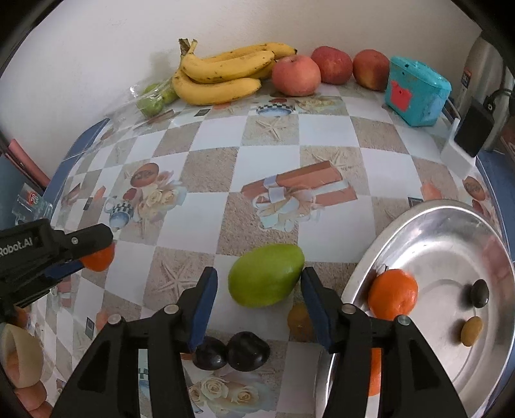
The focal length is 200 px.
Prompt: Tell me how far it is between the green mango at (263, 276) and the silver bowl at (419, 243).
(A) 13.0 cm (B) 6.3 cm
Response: (A) 13.0 cm

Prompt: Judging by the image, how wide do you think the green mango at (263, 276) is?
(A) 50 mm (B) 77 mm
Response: (A) 50 mm

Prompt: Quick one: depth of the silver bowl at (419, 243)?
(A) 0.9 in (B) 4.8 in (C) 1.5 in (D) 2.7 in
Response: (B) 4.8 in

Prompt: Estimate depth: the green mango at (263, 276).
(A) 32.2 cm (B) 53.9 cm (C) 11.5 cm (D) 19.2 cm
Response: (C) 11.5 cm

